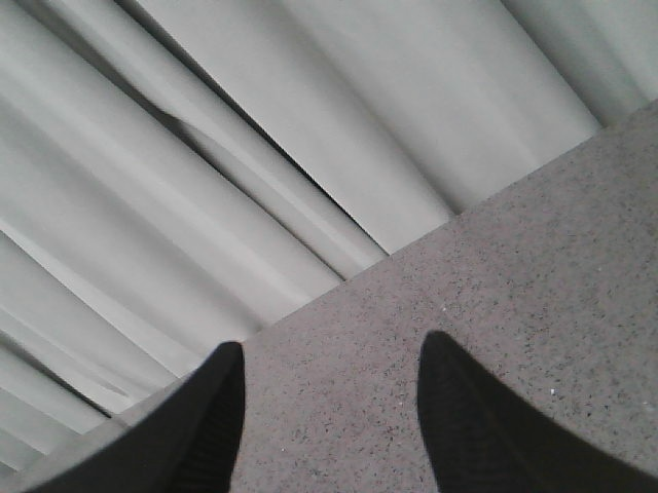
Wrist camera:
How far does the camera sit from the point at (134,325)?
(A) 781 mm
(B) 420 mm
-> A
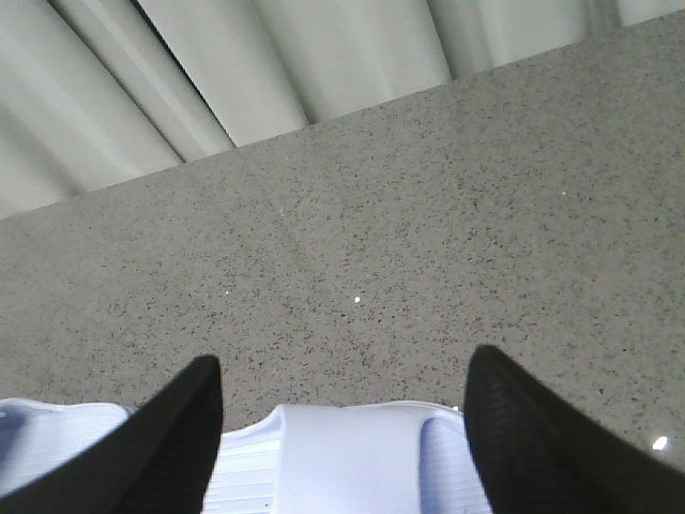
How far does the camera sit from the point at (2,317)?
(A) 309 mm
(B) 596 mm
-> B
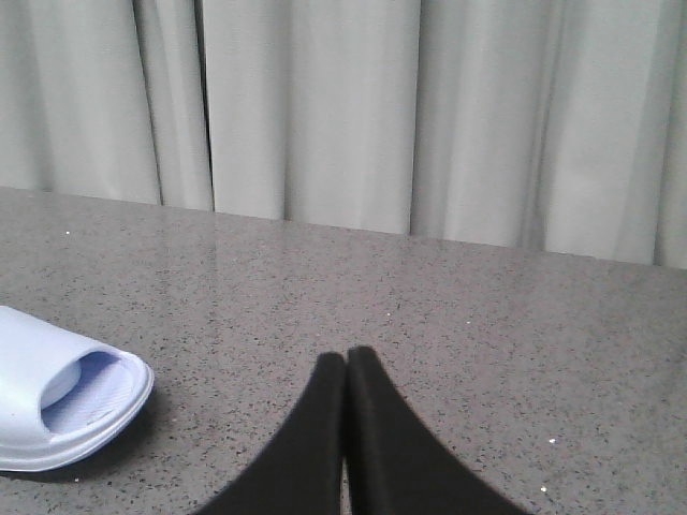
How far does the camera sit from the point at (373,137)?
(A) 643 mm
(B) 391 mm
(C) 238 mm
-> A
